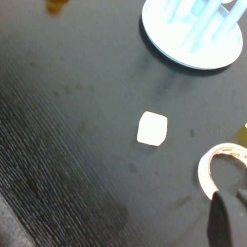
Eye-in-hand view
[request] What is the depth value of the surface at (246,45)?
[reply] Roughly 58.3 cm from the viewpoint.
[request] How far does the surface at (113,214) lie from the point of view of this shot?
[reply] I'd estimate 37.4 cm.
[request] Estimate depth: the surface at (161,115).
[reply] Approximately 46.2 cm.
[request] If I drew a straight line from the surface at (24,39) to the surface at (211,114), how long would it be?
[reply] About 30.5 cm apart.
